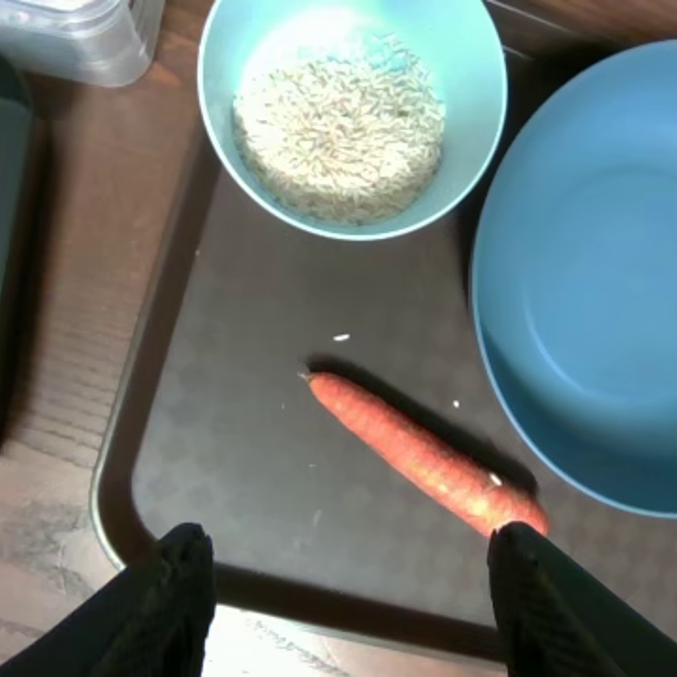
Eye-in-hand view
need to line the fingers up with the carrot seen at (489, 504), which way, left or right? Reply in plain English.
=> Right, no doubt.
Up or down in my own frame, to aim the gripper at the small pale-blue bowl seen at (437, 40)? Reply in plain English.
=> In gripper coordinates, the vertical direction toward the small pale-blue bowl seen at (437, 40) is up.
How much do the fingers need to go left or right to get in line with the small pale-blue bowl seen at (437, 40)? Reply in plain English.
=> 1.5 in right or so.
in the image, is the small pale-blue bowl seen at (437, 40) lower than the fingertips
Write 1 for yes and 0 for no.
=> 0.
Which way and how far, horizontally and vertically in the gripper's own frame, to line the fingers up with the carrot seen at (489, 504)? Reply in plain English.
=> The alignment correction needed for the carrot seen at (489, 504) in the tool frame is 2.5 in right and 4.4 in down.
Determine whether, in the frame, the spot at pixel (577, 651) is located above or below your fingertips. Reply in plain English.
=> In the frame, the spot at pixel (577, 651) is below the fingertips.
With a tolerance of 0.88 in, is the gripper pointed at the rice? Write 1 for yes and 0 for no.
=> 0
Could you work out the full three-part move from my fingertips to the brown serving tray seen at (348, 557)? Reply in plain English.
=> I'd say 0.0 in right, 5.9 in down and 5.7 in forward.
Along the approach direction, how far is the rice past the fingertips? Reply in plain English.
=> 8.2 in or so.
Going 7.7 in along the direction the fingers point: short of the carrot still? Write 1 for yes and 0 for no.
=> 0
